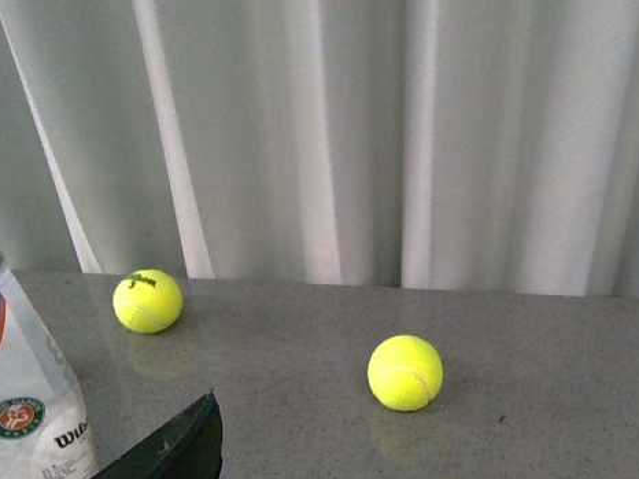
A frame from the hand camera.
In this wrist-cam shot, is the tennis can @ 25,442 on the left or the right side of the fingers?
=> left
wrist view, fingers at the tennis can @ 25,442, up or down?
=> down
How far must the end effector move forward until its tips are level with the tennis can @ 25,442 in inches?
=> 4.8
